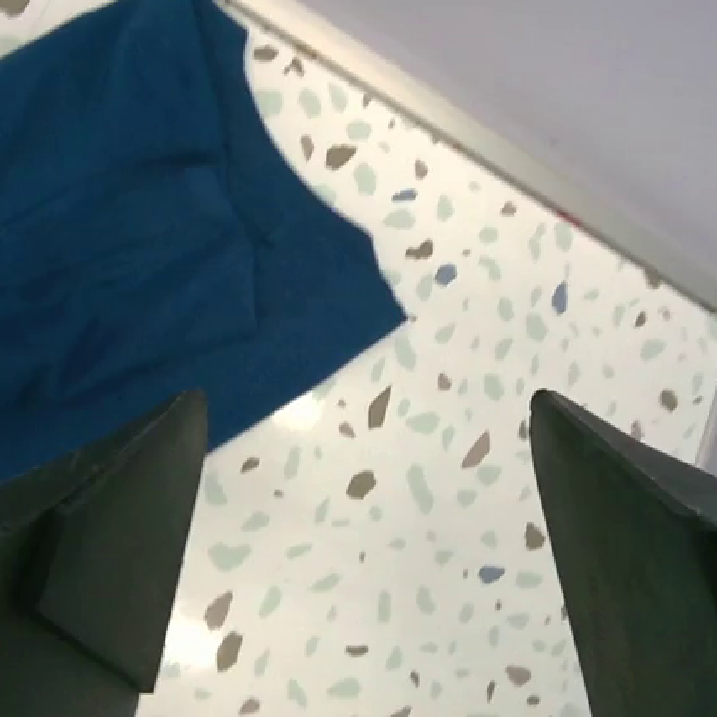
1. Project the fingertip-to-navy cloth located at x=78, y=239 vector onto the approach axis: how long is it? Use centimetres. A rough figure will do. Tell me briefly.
I'd say 15 centimetres.
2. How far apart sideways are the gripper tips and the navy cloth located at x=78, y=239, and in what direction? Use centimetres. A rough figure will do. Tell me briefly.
Around 14 centimetres to the left.
